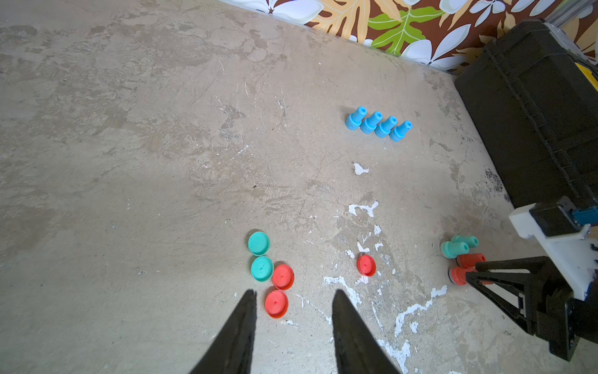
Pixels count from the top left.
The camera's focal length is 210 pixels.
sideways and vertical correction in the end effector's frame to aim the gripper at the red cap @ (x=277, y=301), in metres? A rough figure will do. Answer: Move 0.02 m left and 0.13 m down.
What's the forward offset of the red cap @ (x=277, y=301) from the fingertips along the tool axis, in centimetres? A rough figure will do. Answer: 9 cm in the pointing direction.
